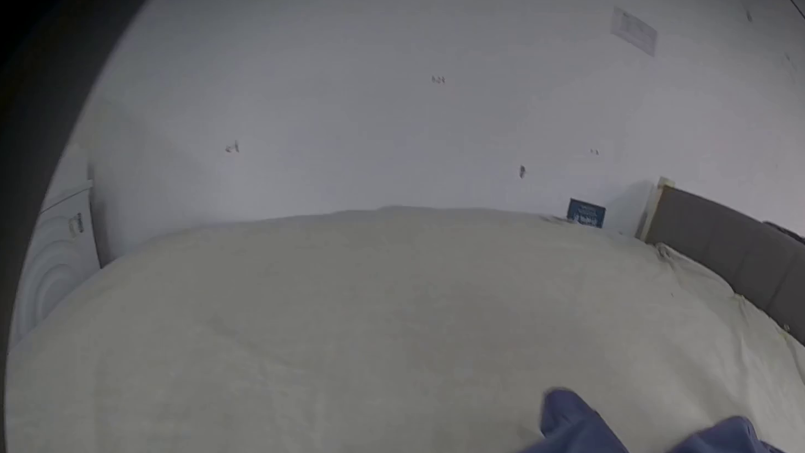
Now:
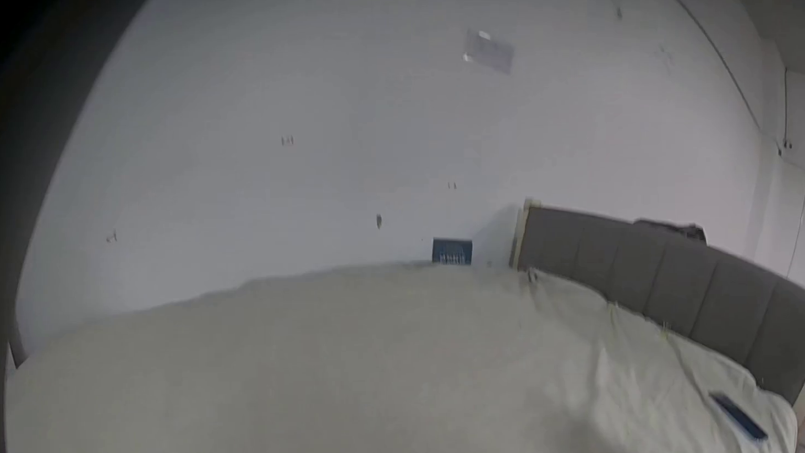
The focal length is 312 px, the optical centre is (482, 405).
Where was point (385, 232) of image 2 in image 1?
[526, 183]
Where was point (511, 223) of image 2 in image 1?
[643, 199]
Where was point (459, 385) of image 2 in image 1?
[646, 335]
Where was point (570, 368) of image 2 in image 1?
[721, 344]
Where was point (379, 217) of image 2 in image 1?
[522, 168]
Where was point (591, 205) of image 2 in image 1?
[715, 196]
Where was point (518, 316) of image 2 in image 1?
[666, 287]
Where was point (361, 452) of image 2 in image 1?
[592, 371]
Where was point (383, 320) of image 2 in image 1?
[555, 263]
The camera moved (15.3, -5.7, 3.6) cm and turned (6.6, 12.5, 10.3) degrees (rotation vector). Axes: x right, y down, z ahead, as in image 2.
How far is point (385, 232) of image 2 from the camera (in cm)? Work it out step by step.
Same point in image 1: (526, 183)
Lens distortion: too large to triangulate
Depth ≈ 96.7 cm
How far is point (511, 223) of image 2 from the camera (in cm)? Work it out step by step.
Same point in image 1: (643, 199)
Lens distortion: too large to triangulate
Depth ≈ 121.2 cm
